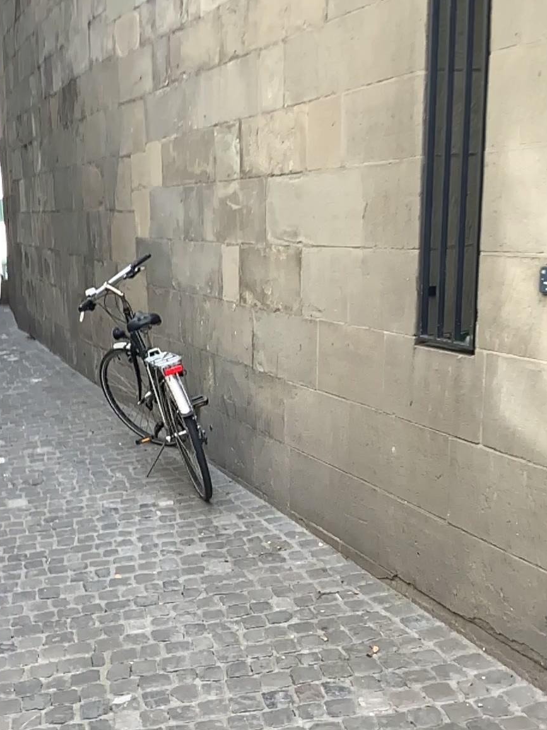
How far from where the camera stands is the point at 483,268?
3.09 m

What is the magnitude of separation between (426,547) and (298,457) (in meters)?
1.02

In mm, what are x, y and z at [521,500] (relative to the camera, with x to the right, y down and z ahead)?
(739, 406, 3038)

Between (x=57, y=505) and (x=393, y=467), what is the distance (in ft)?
6.30

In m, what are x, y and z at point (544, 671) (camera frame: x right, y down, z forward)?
(0.80, 0.90, 2.96)

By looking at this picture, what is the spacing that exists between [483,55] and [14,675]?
247cm

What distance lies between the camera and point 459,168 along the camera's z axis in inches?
136

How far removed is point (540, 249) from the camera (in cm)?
288

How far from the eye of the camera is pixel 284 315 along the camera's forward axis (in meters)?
4.47

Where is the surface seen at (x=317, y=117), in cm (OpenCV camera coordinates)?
(17, -97, 402)

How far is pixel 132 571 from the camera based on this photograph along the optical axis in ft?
13.1

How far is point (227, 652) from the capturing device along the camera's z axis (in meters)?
3.27

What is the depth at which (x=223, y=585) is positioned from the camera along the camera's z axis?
381cm

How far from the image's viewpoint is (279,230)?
4.45m

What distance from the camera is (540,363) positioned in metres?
2.94
